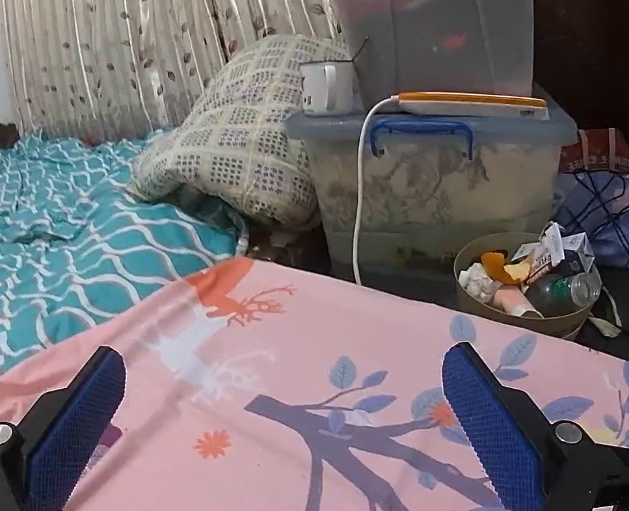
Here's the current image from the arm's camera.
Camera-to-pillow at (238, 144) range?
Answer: 700 mm
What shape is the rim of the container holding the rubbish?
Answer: Round
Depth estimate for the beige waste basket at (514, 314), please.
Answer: 433 mm
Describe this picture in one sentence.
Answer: Two blue-padded gripper fingers are held over a pink patterned cloth, with teal bedding, a checked pillow, plastic storage boxes and a full waste bin behind it.
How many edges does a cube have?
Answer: Twelve edges
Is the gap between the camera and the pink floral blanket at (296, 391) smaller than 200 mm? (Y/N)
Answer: N
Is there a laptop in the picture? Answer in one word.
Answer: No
